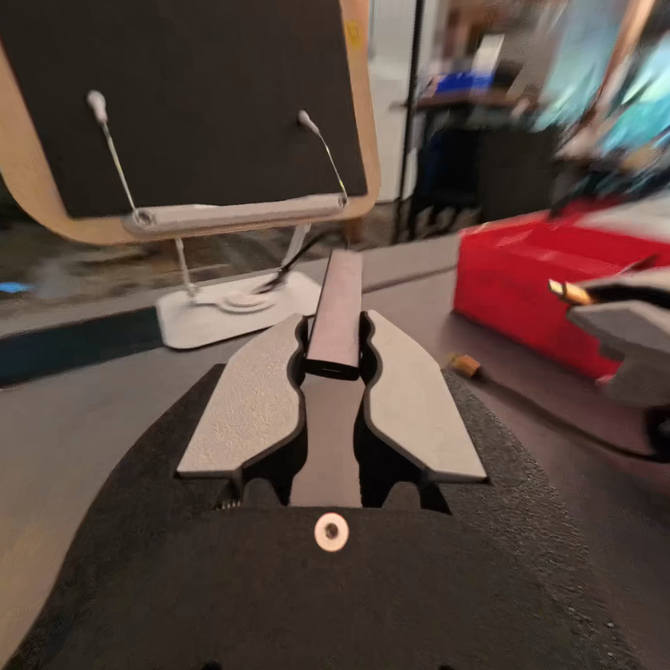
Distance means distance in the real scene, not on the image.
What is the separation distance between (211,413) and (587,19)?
7559mm

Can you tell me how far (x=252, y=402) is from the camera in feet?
0.261

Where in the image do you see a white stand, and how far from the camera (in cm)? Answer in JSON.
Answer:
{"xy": [224, 312], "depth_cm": 38.1}

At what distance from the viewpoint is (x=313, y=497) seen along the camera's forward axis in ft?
0.599

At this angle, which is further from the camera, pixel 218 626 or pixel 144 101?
pixel 144 101

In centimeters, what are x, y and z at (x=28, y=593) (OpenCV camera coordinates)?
(-15.2, 12.9, 14.0)

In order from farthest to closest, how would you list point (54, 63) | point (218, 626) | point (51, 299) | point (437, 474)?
point (51, 299) > point (54, 63) > point (437, 474) > point (218, 626)

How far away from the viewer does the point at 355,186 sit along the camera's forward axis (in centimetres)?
33.2

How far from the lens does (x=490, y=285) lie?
13.18 inches

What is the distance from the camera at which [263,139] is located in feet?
0.903

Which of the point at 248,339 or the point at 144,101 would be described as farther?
the point at 248,339

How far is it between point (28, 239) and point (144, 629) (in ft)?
17.069

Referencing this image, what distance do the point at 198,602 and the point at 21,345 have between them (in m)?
0.432

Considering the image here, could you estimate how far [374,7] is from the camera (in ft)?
12.769

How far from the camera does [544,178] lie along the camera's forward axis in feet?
4.154

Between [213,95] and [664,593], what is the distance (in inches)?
18.11

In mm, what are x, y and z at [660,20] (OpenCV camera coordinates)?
(4634, -4481, 3999)

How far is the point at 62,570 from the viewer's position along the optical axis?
1.86 inches

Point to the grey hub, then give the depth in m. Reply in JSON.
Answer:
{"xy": [339, 308], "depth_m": 0.129}

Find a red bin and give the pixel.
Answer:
(543, 282)
